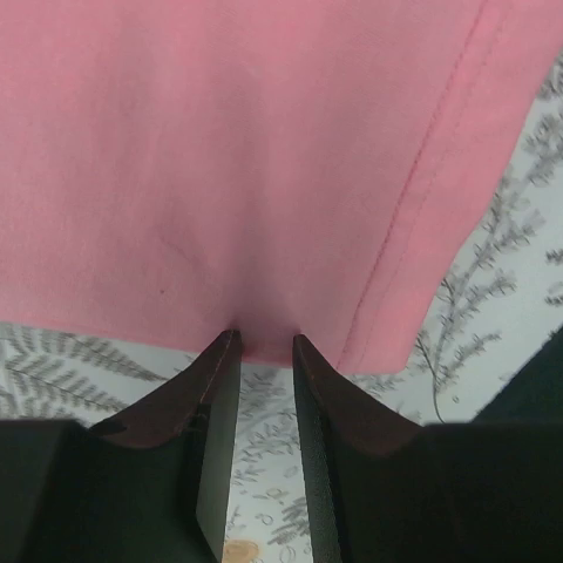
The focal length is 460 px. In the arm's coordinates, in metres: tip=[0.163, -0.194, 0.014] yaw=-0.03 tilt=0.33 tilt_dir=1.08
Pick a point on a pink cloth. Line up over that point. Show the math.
Pink cloth: pixel (165, 173)
Spot straight below the gripper: (262, 339)
Gap right in the picture ≈ -0.025 m
Gap up in the picture ≈ 0.056 m
Picture right, in the arm's axes = (cos(yaw), sin(yaw)) = (cos(-0.03), sin(-0.03)) = (1.000, -0.030)
Picture up, in the arm's axes = (-sin(yaw), cos(yaw)) = (0.030, 1.000)
Move = gap right * picture right + gap up * picture up = -0.025 * (1.000, -0.030) + 0.056 * (0.030, 1.000) = (-0.023, 0.057) m
New position = tip + move = (0.163, -0.194) + (-0.023, 0.057) = (0.140, -0.137) m
Length of the move = sqrt((-0.023)^2 + 0.057^2) = 0.061 m
Lined up before the move (within 0.02 m)? 0.061 >= 0.02, so no
